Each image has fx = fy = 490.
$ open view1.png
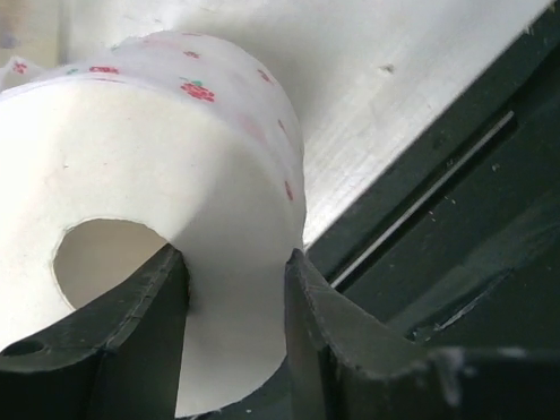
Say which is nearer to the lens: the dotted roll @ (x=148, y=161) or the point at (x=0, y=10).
The dotted roll @ (x=148, y=161).

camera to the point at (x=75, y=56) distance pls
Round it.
27 cm.

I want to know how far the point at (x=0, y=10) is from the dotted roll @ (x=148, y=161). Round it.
15 cm.

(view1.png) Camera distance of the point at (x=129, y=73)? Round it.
12 cm.

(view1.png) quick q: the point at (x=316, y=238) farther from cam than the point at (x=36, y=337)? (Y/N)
Y.

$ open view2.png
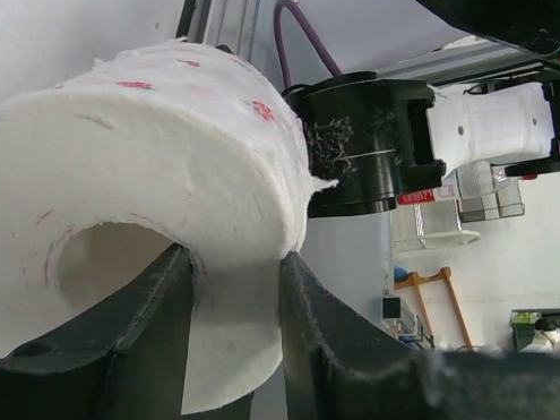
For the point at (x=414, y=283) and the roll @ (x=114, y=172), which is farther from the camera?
The point at (x=414, y=283).

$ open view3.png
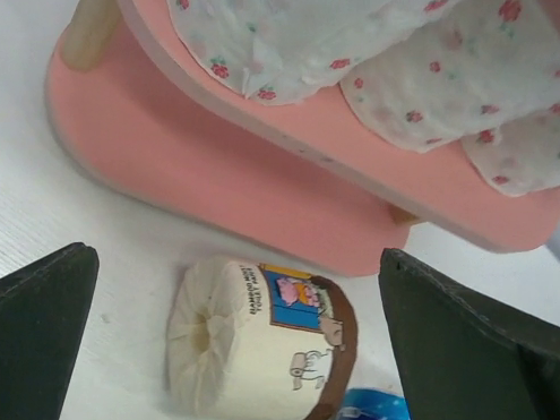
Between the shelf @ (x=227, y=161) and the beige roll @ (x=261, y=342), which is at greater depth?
The shelf.

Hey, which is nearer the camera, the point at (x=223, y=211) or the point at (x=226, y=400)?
The point at (x=226, y=400).

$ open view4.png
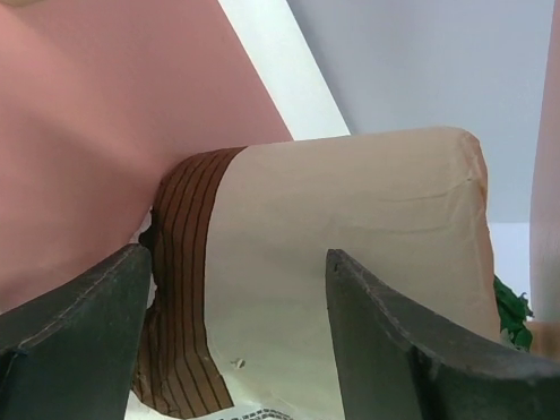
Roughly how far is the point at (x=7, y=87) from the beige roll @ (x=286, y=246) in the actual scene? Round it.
9 cm.

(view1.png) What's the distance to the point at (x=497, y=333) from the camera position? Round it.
31 cm.

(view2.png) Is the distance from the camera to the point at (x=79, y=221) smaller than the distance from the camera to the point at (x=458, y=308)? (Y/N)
Y.

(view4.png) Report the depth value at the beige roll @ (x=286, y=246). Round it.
16 cm.

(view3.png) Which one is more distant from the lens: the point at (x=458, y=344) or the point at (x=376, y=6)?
The point at (x=376, y=6).

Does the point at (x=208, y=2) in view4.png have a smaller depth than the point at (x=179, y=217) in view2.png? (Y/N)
N.

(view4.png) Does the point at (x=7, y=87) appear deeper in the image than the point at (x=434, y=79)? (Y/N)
N.

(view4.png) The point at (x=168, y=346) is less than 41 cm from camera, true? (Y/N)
Y.

